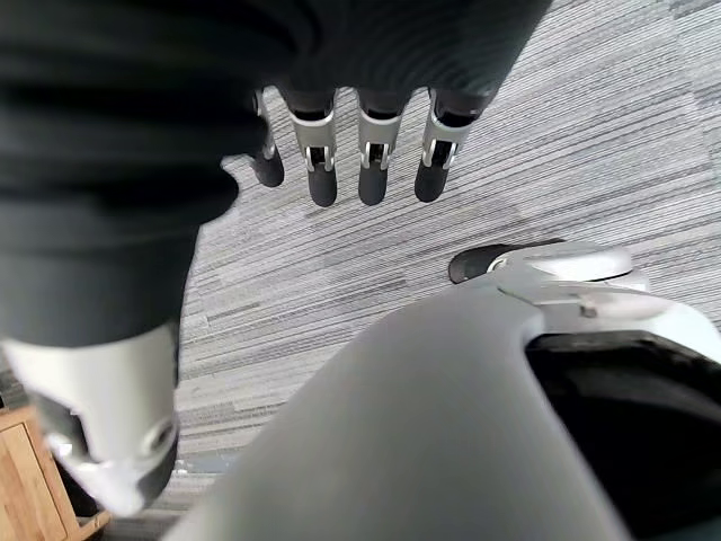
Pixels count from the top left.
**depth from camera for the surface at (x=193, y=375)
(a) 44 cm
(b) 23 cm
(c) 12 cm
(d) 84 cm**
(d) 84 cm

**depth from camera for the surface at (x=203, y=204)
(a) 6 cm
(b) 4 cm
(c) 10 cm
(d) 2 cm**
(a) 6 cm

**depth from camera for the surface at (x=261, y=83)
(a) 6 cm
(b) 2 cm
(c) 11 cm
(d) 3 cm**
(a) 6 cm

